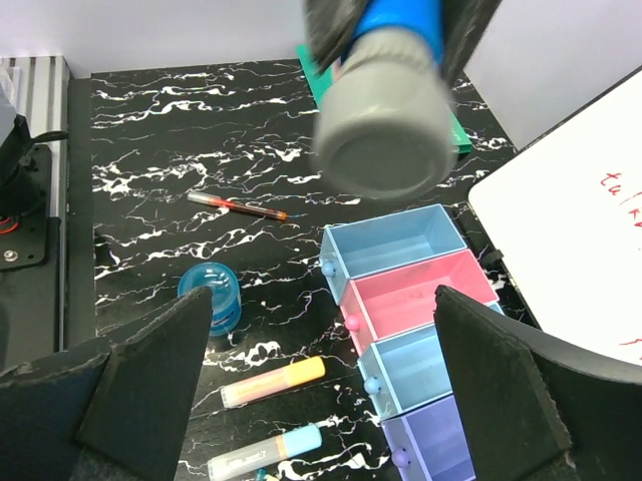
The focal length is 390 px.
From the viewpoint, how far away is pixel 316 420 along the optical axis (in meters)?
0.440

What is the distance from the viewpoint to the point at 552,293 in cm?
50.5

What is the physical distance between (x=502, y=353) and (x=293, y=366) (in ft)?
1.256

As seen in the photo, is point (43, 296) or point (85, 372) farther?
point (43, 296)

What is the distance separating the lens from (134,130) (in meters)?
0.612

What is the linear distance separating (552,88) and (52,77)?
2.678 feet

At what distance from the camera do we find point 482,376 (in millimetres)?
105

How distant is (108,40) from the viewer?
666 millimetres

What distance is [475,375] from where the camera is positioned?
10.9 centimetres

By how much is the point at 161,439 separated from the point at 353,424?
0.379 meters

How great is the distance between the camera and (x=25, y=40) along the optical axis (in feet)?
2.093

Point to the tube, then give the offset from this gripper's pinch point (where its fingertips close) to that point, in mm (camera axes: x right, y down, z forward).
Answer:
[385,110], offset (14, -46, -71)

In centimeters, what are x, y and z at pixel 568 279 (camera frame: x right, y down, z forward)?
(30.9, 4.4, 49.4)

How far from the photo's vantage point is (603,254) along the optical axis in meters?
0.473

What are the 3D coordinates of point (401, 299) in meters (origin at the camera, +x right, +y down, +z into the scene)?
(0.103, 0.073, 0.526)

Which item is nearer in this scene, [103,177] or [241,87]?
[103,177]

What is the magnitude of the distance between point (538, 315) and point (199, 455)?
1.458 ft

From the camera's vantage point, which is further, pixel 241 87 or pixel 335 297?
pixel 241 87
